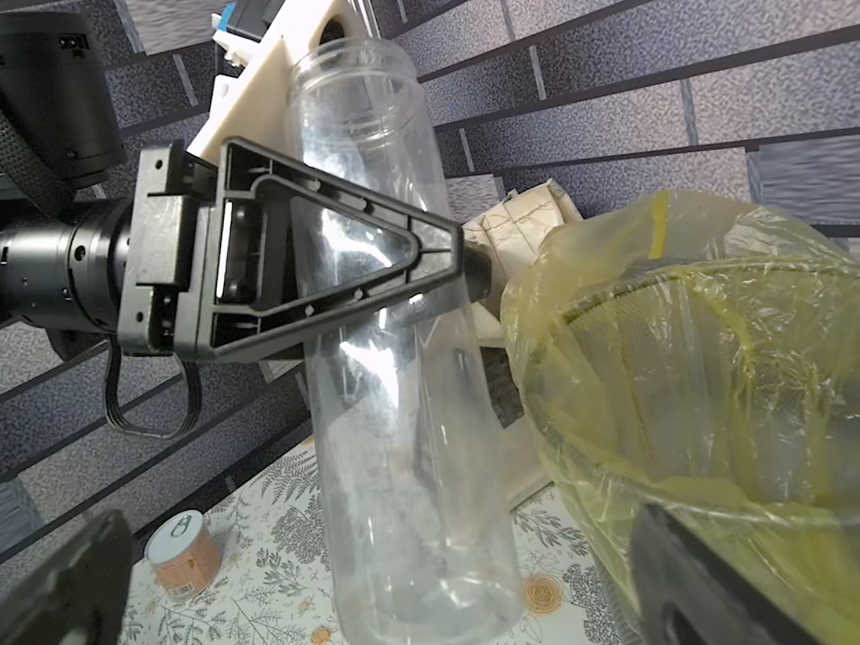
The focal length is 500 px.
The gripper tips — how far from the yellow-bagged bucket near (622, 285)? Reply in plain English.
It's 0.364 metres.
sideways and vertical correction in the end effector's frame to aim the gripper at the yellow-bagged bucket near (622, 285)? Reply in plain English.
The gripper should go 0.194 metres to the right and 0.115 metres down.
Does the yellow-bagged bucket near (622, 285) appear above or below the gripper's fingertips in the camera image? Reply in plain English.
In the camera image, the yellow-bagged bucket near (622, 285) is above the gripper's fingertips.
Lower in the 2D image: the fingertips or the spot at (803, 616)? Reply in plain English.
In the 2D image, the spot at (803, 616) appears lower than the fingertips.
